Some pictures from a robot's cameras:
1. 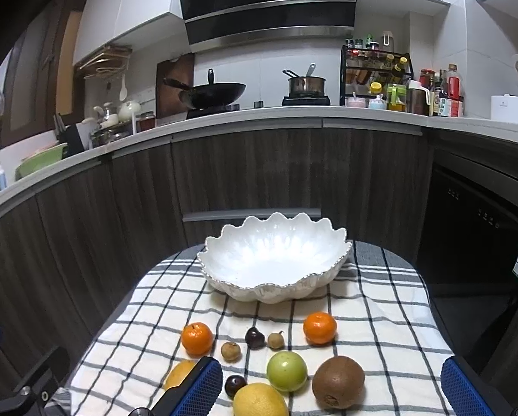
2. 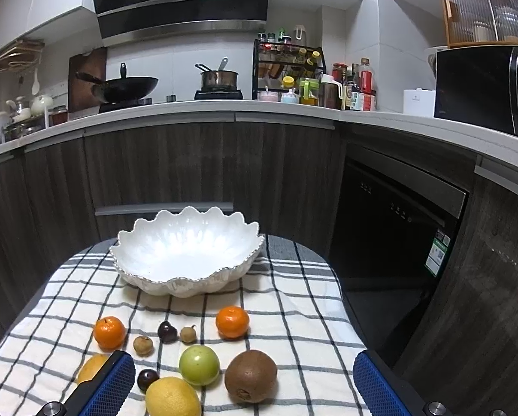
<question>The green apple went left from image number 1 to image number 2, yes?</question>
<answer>Yes.</answer>
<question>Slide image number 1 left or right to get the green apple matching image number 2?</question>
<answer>Left.</answer>
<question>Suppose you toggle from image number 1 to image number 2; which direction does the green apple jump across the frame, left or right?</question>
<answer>Left.</answer>
